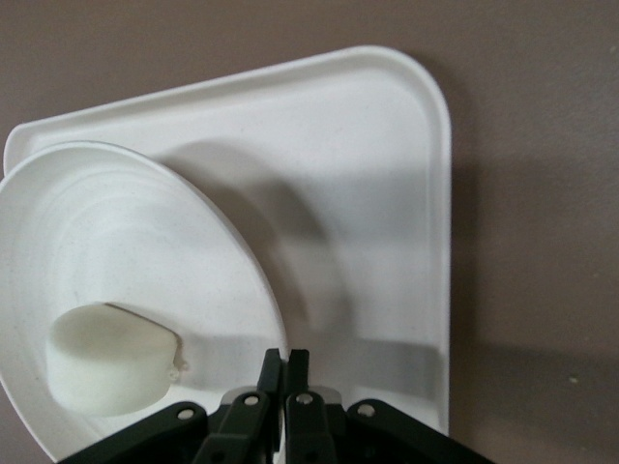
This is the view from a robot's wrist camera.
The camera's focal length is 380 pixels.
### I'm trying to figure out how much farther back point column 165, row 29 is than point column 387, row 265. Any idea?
Looks like 4.2cm.

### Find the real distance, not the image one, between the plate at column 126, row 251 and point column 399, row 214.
Approximately 13.9cm.

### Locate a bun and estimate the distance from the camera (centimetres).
column 111, row 373, 16.9cm

